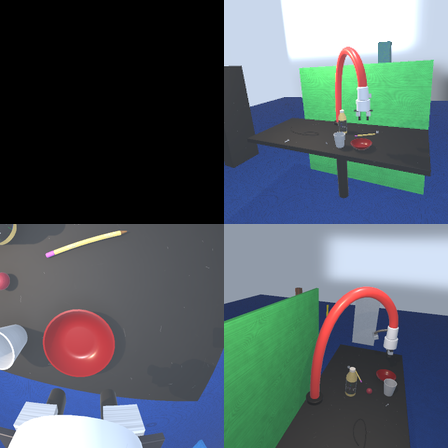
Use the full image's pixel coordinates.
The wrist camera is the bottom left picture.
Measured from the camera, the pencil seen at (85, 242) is 21.7 centimetres away.
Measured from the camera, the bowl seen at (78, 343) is 27.2 centimetres away.
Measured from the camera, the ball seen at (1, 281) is 19.7 centimetres away.
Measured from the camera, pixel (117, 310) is 26.6 centimetres away.
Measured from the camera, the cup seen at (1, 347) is 22.9 centimetres away.
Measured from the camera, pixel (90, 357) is 27.9 centimetres away.
